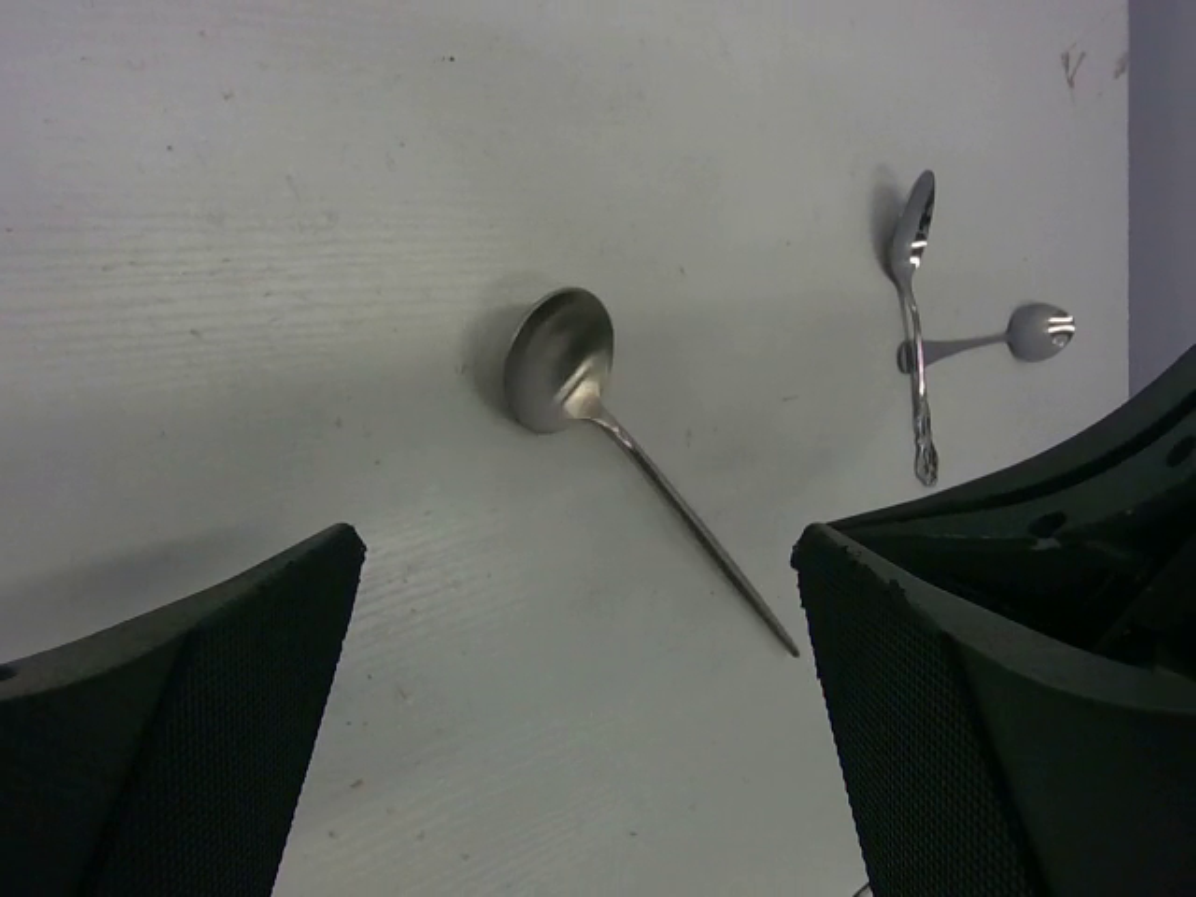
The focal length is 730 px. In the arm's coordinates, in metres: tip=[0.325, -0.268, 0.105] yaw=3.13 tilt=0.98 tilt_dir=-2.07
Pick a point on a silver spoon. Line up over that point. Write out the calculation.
Silver spoon: pixel (563, 350)
Where the gripper would land: (400, 528)
Error right in the image ~ 0.046 m
Error up in the image ~ 0.056 m
Image right, in the arm's axes = (cos(yaw), sin(yaw)) = (cos(3.13), sin(3.13)) = (-1.000, 0.012)
Image up, in the arm's axes = (-sin(yaw), cos(yaw)) = (-0.012, -1.000)
Move = error right * image right + error up * image up = 0.046 * (-1.000, 0.012) + 0.056 * (-0.012, -1.000) = (-0.047, -0.055) m
New position = tip + move = (0.325, -0.268) + (-0.047, -0.055) = (0.278, -0.323) m
Distance to move = sqrt((-0.047)**2 + (-0.055)**2) = 0.072 m
Already lined up (within 0.02 m)? 0.072 >= 0.02, so no
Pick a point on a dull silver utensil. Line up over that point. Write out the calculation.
Dull silver utensil: pixel (907, 247)
Where the gripper would land: (400, 528)
Error right in the image ~ 0.245 m
Error up in the image ~ 0.121 m
Image right, in the arm's axes = (cos(yaw), sin(yaw)) = (cos(3.13), sin(3.13)) = (-1.000, 0.012)
Image up, in the arm's axes = (-sin(yaw), cos(yaw)) = (-0.012, -1.000)
Move = error right * image right + error up * image up = 0.245 * (-1.000, 0.012) + 0.121 * (-0.012, -1.000) = (-0.246, -0.118) m
New position = tip + move = (0.325, -0.268) + (-0.246, -0.118) = (0.079, -0.386) m
Distance to move = sqrt((-0.246)**2 + (-0.118)**2) = 0.273 m
Already lined up (within 0.02 m)? 0.273 >= 0.02, so no
